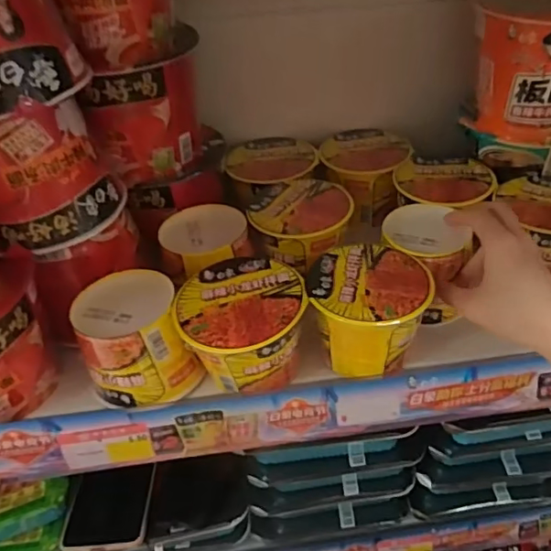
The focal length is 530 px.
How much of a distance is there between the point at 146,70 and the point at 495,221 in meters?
0.302

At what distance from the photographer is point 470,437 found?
494mm

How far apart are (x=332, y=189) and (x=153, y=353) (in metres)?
0.236

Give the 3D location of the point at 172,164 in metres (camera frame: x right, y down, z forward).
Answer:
(-0.092, -0.101, 0.516)

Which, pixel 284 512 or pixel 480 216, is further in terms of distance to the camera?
pixel 284 512

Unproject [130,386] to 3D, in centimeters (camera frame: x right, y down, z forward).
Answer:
(-11.0, 8.7, 42.4)

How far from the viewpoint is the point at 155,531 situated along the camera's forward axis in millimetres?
533

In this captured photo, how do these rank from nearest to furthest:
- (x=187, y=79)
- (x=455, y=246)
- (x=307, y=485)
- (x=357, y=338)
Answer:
(x=357, y=338), (x=455, y=246), (x=187, y=79), (x=307, y=485)

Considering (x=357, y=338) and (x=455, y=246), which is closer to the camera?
(x=357, y=338)

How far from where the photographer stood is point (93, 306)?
1.426 feet

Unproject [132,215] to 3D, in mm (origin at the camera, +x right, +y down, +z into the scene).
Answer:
(-131, -54, 527)

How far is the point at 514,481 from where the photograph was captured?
583 millimetres

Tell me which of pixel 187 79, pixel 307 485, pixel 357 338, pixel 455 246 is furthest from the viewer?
pixel 307 485

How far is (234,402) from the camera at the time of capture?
0.434 meters

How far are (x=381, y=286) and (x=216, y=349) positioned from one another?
0.133 m

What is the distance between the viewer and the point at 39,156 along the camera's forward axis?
410 mm

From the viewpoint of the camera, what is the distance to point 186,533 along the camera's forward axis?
53.3 centimetres

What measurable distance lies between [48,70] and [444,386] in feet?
1.210

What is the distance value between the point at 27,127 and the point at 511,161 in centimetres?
42.1

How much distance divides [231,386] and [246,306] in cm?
6.9

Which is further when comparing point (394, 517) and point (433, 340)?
point (394, 517)

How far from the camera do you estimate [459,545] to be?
62.3 centimetres

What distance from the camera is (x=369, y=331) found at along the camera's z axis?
0.390 m
